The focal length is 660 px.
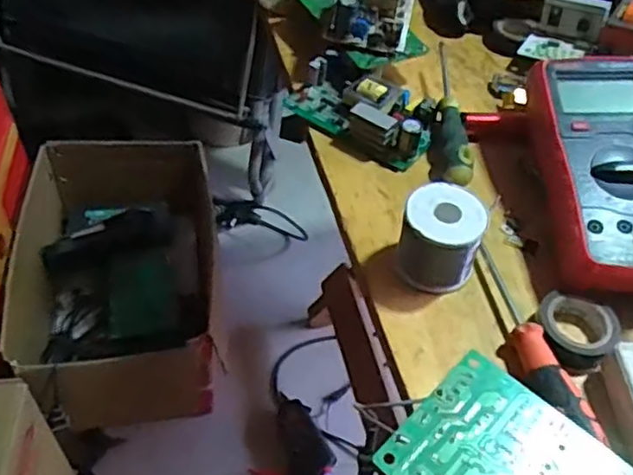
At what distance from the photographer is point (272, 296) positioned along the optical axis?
1.076 meters

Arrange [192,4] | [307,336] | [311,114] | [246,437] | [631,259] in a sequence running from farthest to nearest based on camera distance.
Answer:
1. [192,4]
2. [307,336]
3. [246,437]
4. [311,114]
5. [631,259]

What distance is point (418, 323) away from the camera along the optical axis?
0.424 meters

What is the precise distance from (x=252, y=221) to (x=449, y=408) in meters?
0.861

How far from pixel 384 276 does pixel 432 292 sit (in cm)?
3.4

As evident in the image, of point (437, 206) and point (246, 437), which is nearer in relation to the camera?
point (437, 206)

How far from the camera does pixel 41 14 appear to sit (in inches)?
44.05

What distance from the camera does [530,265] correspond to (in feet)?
1.495

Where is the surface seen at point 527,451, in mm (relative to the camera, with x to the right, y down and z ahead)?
(105, 107, 333)

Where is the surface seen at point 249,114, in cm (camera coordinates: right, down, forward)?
(-10.0, -18.4, 98.6)

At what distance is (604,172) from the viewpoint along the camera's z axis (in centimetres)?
44.2

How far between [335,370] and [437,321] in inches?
23.49

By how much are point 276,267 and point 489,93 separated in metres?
0.608

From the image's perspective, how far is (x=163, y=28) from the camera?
1.326 meters

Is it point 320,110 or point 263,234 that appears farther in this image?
point 263,234

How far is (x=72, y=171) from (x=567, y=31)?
2.511 feet

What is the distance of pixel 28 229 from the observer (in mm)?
920

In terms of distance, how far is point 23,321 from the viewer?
2.781ft

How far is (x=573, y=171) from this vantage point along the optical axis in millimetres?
443

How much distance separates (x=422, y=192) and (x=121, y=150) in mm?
750

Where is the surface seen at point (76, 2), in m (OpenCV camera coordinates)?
(-0.425, -0.417, 1.163)

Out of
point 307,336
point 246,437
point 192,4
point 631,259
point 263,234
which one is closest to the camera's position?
point 631,259

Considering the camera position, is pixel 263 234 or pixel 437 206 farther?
pixel 263 234
